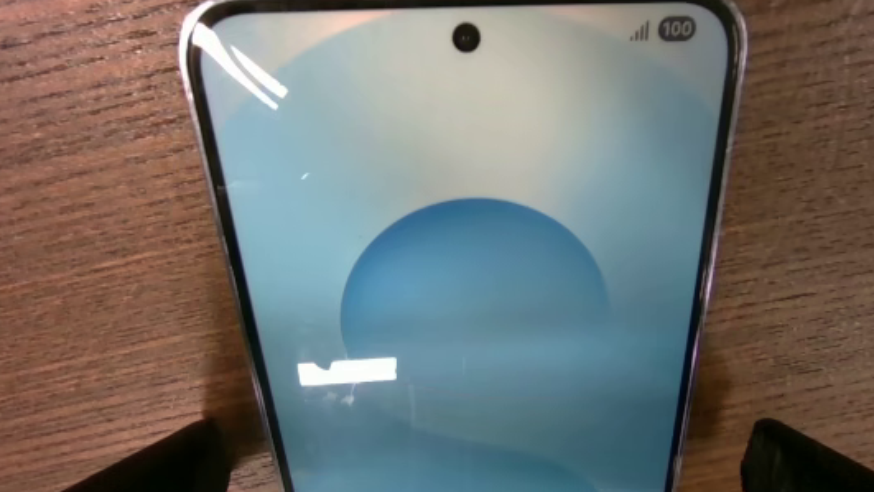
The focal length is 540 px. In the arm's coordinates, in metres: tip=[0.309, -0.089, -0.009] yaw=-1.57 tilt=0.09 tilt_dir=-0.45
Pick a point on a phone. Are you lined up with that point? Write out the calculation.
Phone: at (464, 137)
Where the gripper would land: (485, 443)
Error right in the image ≈ -0.003 m
Error up in the image ≈ 0.055 m
Image right, in the arm's axes = (cos(yaw), sin(yaw)) = (cos(-1.57), sin(-1.57)) = (0.001, -1.000)
Image up, in the arm's axes = (-sin(yaw), cos(yaw)) = (1.000, 0.001)
Move = error right × image right + error up × image up = -0.003 × (0.001, -1.000) + 0.055 × (1.000, 0.001) = (0.055, 0.003) m
New position = tip + move = (0.309, -0.089) + (0.055, 0.003) = (0.364, -0.086) m
Length of the move = √(0.055² + 0.003²) = 0.055 m
Lined up (within 0.02 m)? 0.055 ≥ 0.02, so no
